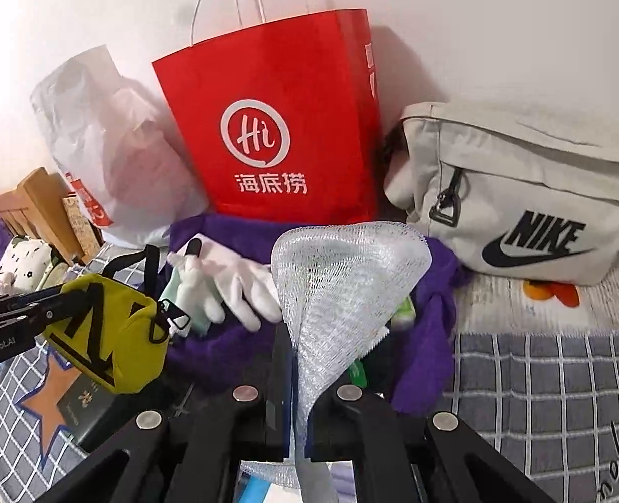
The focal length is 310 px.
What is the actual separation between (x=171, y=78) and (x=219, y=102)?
2.93 inches

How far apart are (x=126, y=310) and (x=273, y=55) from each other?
0.831 feet

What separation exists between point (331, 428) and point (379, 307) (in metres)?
0.041

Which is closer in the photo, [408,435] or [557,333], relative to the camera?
[408,435]

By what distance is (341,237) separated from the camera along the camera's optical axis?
10.6 centimetres

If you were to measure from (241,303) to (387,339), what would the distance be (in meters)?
0.150

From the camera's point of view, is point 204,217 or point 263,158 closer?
point 263,158

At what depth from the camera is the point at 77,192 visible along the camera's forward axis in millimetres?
357

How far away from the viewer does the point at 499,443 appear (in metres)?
0.180

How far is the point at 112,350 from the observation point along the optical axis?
159 millimetres

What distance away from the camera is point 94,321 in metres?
0.182

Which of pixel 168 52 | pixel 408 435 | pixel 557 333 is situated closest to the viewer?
pixel 408 435

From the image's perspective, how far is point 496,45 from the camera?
256 millimetres

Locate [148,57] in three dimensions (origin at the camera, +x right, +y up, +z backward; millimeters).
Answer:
(-264, 325, -389)

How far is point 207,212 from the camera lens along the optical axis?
0.454 meters

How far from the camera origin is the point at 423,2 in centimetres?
25.3

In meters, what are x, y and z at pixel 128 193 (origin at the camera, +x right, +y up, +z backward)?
(-0.243, 0.079, -0.360)

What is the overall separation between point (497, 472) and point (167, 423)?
0.082 meters

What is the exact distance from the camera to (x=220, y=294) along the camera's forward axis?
12.38 inches

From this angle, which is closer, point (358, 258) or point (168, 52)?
point (358, 258)

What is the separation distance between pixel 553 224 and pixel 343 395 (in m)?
0.293

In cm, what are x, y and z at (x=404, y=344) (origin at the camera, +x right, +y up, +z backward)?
(9.0, -8.7, -26.9)

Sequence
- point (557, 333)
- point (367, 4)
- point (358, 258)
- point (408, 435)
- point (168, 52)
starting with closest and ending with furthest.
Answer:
point (408, 435), point (358, 258), point (557, 333), point (367, 4), point (168, 52)
